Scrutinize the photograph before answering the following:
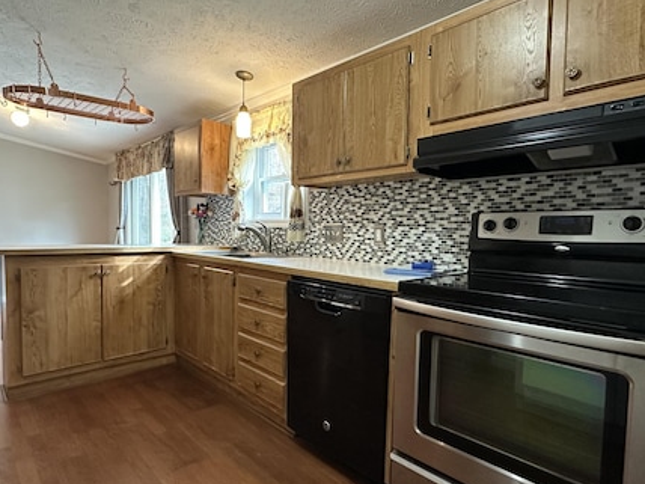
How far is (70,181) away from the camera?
6.13 metres

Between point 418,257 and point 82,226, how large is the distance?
20.3 feet

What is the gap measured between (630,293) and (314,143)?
1.59 metres

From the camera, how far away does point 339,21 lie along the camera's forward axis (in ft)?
6.84

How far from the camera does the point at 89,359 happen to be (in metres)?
2.62

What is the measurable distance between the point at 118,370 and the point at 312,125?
7.36 feet

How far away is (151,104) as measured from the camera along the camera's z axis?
143 inches

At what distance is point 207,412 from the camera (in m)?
2.26

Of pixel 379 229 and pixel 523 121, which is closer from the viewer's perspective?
pixel 523 121

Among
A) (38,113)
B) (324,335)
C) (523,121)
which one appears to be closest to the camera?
(523,121)

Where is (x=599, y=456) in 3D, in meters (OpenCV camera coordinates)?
(0.71, 0.55, 1.01)

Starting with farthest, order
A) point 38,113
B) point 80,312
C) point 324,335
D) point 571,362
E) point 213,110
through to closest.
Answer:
1. point 38,113
2. point 213,110
3. point 80,312
4. point 324,335
5. point 571,362

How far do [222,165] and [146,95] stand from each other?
2.95ft

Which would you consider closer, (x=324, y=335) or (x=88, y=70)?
(x=324, y=335)

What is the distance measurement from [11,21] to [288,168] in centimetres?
199

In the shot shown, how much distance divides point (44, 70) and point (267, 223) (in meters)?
2.30

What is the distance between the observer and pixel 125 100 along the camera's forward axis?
11.7ft

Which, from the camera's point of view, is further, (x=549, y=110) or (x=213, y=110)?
(x=213, y=110)

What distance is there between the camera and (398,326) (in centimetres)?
143

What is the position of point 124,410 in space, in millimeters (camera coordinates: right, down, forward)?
(-1197, 1018, 2258)

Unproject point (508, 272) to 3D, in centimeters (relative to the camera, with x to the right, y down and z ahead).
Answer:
(77, 13, 162)

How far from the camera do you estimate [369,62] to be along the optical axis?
6.39 ft

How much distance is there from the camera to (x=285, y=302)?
1971 mm
